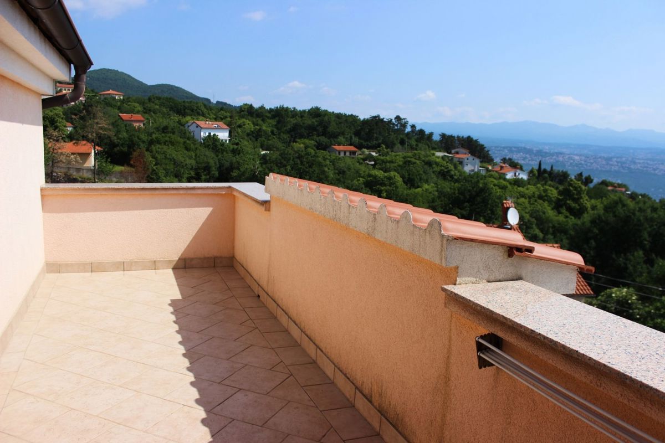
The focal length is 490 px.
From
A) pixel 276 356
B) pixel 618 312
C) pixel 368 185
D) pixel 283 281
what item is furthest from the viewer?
pixel 368 185

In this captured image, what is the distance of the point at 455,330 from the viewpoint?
2.31 meters

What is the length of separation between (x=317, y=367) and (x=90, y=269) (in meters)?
4.16

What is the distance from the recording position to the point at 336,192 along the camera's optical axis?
3.80 metres

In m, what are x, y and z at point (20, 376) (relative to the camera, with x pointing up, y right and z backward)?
(-1.18, -2.37, -3.69)

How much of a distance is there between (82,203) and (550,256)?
6044 millimetres

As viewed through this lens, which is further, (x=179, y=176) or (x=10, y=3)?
(x=179, y=176)

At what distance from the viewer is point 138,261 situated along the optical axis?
22.6 ft

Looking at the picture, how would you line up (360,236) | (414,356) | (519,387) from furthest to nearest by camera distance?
1. (360,236)
2. (414,356)
3. (519,387)

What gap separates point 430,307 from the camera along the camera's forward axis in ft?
8.29

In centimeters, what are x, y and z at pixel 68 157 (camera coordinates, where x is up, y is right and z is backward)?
(597, -2458, -4531)

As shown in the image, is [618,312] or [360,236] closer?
[360,236]

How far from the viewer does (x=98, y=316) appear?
5055 mm

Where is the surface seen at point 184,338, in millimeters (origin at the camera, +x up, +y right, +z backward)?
(-1110, -1399, -4602)

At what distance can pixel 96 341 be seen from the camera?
442cm

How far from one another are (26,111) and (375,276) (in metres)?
4.58

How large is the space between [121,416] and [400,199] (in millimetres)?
63016

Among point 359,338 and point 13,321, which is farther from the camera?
point 13,321

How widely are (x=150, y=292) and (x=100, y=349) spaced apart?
5.65 ft

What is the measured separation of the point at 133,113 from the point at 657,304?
207ft

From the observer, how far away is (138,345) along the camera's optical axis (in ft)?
14.4

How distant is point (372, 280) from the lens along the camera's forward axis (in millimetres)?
3197

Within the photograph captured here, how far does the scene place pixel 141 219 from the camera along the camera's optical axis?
6.87 meters
